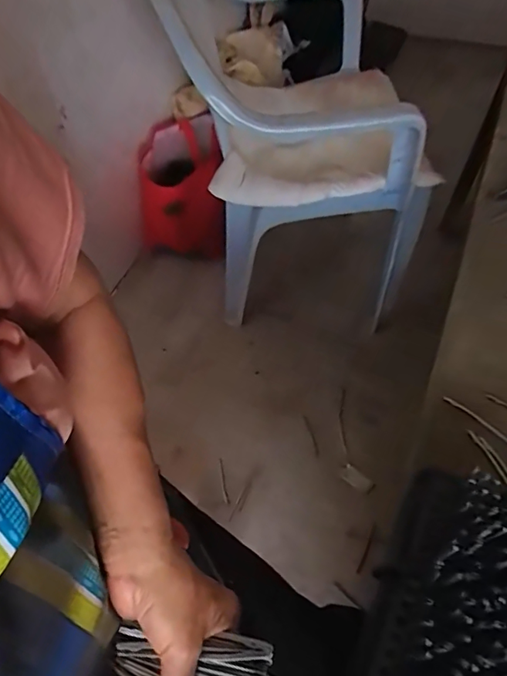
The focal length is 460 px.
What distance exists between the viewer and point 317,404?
1.11m

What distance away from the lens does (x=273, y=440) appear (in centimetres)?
106.2

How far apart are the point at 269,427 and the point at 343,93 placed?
73.7 cm

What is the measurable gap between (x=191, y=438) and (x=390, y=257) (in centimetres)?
58.9

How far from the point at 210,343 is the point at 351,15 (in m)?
0.79

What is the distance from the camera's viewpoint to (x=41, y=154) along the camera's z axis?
270mm

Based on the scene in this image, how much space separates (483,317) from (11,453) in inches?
22.16

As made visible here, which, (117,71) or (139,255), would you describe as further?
(139,255)

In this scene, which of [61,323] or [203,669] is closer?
[203,669]

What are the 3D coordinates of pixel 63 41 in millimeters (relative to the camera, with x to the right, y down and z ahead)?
(-398, -615, 974)

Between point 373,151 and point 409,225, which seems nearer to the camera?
point 373,151

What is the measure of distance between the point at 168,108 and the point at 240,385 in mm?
729

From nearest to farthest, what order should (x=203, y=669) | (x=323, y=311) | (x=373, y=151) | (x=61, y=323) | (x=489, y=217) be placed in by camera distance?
(x=203, y=669), (x=61, y=323), (x=489, y=217), (x=373, y=151), (x=323, y=311)

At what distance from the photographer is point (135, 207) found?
124.3cm

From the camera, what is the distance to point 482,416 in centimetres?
53.7

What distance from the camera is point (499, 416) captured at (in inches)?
21.16

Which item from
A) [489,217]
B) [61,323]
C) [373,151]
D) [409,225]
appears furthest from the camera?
[409,225]

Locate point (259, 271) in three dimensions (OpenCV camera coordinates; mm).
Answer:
(13, -181, 1319)

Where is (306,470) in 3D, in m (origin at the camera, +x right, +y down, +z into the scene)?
(0.114, 0.293, 1.018)

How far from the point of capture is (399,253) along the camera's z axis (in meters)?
1.05

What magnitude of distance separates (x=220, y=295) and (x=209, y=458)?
0.44m

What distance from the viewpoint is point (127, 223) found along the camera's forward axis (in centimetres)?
125.9

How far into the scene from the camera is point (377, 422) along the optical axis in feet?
3.58
